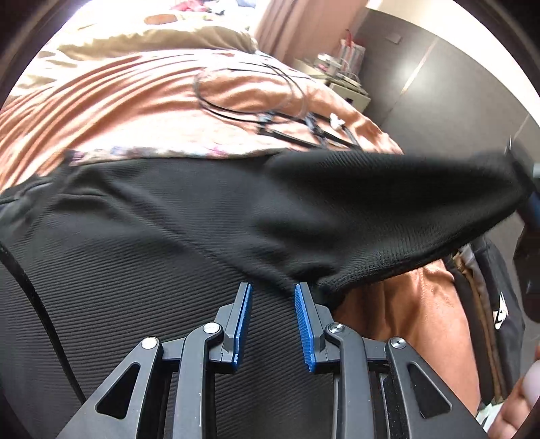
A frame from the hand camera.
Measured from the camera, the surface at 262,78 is 31 cm away.
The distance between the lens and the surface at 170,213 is 15 cm.
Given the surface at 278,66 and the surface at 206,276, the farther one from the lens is the surface at 278,66.
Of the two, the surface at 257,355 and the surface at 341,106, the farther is the surface at 341,106.
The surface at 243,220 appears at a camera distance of 17 cm.
